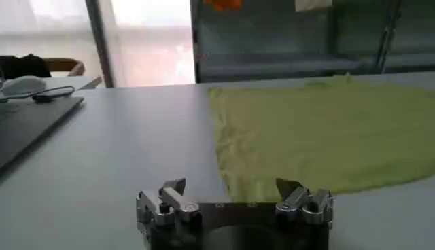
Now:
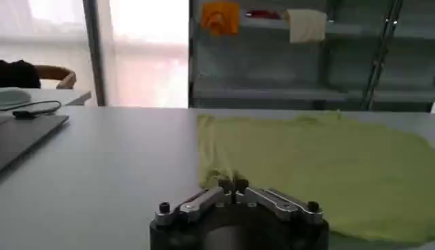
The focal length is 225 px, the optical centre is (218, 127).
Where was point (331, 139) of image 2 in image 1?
[342, 101]
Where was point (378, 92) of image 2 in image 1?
[391, 57]
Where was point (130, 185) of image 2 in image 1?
[150, 150]
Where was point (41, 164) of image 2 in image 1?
[65, 139]
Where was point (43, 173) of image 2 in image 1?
[68, 145]
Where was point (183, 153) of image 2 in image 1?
[197, 121]
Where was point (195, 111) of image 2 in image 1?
[204, 85]
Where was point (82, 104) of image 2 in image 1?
[94, 87]
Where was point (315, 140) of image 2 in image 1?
[325, 102]
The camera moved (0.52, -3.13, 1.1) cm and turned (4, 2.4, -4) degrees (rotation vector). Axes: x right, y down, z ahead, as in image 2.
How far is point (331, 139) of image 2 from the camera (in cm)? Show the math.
In image 1: (342, 101)
Lens distortion: small
With the camera's turn undone = (342, 101) rotated by (-4, -2.4, 4) degrees = (330, 125)
Disparity in y = 125 - 139 = -14 px
Pixels from centre = 125 - 127 = -2 px
Depth = (focal length × move down - pixels from centre × move ahead) / disparity = (225 × (-3.13) - (-2) × 1.1) / (-14) = (-704.25 - (-2.2)) / (-14) = -702.05 / (-14) = 50.1 cm
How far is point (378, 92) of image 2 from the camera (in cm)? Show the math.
In image 1: (391, 57)
Lens distortion: small
With the camera's turn undone = (391, 57) rotated by (-4, -2.4, 4) degrees = (377, 87)
Disparity in y = 87 - 92 = -5 px, too small to triangulate
Depth ≈ 143.2 cm
